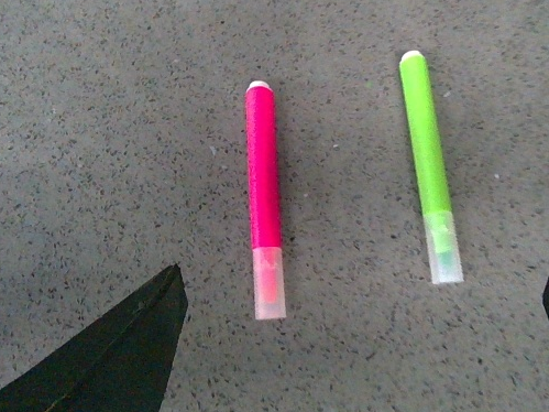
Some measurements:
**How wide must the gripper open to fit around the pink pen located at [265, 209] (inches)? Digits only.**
0.6

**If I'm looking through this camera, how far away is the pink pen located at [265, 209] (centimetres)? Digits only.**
22.8

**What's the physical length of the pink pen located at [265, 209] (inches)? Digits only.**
5.1

